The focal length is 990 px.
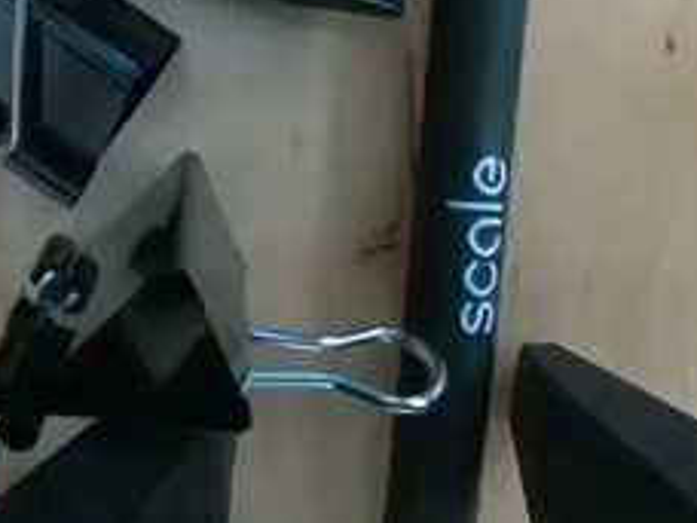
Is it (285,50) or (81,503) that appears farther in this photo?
(285,50)

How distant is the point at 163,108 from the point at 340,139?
0.73 inches

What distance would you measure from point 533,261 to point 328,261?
0.021m

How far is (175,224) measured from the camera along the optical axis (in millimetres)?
85

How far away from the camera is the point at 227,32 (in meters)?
0.101

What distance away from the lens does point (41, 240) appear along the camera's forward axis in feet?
0.332

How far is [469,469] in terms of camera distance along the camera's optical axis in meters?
0.103

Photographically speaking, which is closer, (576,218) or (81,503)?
(81,503)

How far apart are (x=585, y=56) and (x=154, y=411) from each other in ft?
0.188

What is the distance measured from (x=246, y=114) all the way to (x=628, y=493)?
0.051 m

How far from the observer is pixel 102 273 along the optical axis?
0.267 feet

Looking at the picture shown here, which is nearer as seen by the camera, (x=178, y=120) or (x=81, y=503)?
(x=81, y=503)

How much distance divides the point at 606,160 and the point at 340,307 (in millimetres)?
32

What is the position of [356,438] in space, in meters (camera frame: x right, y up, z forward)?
(0.001, -0.018, 0.105)

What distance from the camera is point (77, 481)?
0.237ft

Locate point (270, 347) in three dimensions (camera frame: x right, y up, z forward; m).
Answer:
(-0.008, -0.009, 0.104)

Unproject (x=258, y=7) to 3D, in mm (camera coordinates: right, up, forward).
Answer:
(-9, 26, 101)

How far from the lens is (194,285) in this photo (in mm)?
80

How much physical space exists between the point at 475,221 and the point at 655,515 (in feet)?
0.107

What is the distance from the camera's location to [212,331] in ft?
0.266

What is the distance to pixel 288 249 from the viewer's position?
10.3cm
